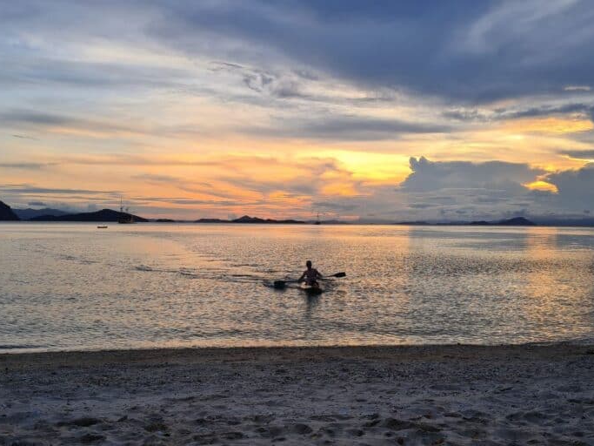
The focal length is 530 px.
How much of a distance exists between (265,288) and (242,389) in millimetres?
25548

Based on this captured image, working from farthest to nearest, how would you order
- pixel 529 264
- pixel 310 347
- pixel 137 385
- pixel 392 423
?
pixel 529 264
pixel 310 347
pixel 137 385
pixel 392 423

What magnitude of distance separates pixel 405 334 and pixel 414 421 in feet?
43.8

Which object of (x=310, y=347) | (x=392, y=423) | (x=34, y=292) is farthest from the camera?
(x=34, y=292)

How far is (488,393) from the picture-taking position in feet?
34.3

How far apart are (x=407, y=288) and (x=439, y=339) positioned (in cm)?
1659

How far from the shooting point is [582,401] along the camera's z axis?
9.66m

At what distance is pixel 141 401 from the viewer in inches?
396

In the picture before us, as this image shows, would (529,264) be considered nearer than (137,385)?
No

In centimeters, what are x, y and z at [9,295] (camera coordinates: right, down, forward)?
(-1702, 431, 3156)

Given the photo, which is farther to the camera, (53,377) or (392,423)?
(53,377)

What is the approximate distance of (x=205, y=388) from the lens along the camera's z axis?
1130 centimetres

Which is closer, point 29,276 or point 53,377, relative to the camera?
point 53,377

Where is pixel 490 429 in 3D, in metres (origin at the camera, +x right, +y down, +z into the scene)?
(3.00, 3.20, 8.05)

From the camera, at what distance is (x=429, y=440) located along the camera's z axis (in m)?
7.57

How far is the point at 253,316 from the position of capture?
2525 cm

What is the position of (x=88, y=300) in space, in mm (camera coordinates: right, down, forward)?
(-11829, 4425, 30133)

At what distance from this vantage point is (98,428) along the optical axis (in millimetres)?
8204

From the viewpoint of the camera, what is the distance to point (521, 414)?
8881mm

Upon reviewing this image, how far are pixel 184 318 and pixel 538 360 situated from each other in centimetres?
1562

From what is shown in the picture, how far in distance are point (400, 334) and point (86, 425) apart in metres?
15.1

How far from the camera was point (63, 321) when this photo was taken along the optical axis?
23.7 metres

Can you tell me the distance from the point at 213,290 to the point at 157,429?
89.1ft
